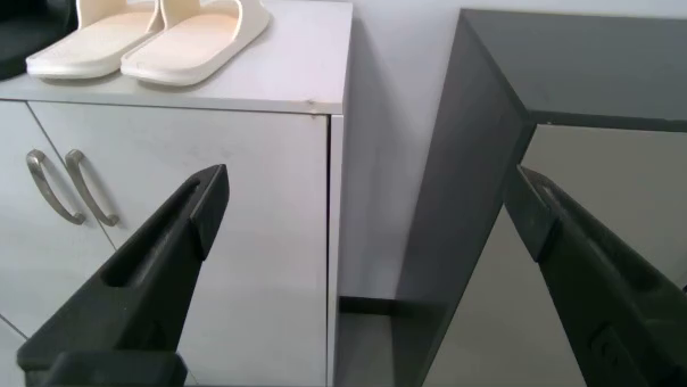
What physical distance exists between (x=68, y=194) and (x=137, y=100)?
0.506 ft

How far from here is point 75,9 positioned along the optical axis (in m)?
0.408

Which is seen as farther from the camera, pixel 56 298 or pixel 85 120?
pixel 56 298

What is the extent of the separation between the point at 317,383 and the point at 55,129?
0.605 metres

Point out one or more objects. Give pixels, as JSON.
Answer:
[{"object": "white slippers", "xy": [152, 36]}, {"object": "door handles", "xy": [84, 190]}]

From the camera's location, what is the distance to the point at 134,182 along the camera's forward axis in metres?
0.381

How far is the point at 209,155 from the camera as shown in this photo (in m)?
0.360

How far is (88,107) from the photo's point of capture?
12.77 inches

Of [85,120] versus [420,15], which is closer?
[85,120]

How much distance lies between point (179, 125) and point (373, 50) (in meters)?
0.349

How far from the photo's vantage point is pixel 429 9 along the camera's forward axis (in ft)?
1.775

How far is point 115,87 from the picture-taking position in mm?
318

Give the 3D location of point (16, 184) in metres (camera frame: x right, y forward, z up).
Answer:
(-0.336, 0.380, 0.009)

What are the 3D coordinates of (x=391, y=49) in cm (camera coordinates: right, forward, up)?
(7.5, 57.8, 22.4)

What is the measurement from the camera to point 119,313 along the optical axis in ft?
0.219

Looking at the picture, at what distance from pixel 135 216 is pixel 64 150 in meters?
0.096

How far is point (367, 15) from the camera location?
0.545m
